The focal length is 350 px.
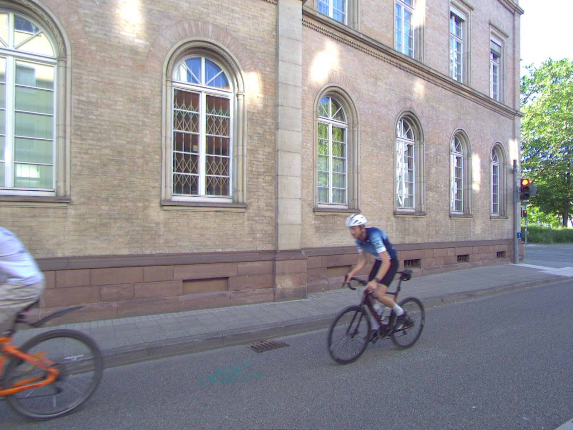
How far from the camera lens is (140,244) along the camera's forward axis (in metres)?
5.73

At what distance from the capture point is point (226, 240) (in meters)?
6.47

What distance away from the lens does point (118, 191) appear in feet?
18.2

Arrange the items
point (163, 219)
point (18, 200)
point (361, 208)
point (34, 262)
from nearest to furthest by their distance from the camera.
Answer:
point (34, 262) < point (18, 200) < point (163, 219) < point (361, 208)

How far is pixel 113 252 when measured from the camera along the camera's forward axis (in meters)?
5.51

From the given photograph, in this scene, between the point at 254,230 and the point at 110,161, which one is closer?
the point at 110,161

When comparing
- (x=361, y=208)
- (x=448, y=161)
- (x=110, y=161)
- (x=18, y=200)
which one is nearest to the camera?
(x=18, y=200)

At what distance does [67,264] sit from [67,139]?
3.14 metres

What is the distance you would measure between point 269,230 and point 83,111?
3667 mm

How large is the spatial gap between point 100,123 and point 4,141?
51.5 inches

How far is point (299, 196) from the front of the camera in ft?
25.1

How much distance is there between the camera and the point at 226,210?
6.48 meters

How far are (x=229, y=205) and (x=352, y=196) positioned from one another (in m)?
3.57

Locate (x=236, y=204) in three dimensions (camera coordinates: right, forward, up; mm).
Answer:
(-925, 6477, 190)

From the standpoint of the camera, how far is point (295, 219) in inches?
280

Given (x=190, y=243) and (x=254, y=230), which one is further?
(x=254, y=230)

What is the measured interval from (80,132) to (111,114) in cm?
55

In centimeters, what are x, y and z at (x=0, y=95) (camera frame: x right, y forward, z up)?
(-419, 508, 168)

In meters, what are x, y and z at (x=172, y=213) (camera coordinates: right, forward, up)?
(-1.96, 6.01, 0.02)

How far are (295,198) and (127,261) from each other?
3.29 metres

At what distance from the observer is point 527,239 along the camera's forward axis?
31.4 metres

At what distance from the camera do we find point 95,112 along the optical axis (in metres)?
5.41

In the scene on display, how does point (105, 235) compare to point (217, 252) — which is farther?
point (217, 252)
